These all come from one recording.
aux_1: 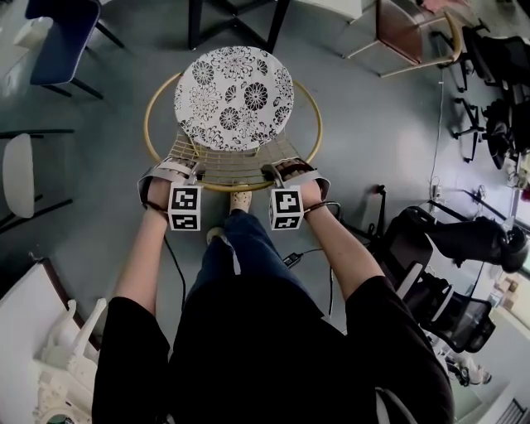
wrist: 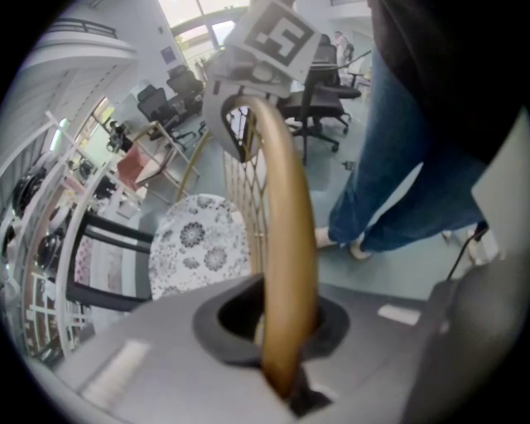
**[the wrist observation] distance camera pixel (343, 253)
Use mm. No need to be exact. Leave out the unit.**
776

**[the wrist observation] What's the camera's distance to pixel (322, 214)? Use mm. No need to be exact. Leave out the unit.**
901

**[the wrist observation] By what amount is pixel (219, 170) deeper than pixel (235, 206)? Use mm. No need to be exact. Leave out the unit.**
988

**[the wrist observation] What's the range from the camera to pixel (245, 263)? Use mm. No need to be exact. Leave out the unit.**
274

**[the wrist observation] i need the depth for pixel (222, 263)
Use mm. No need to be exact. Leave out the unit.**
308

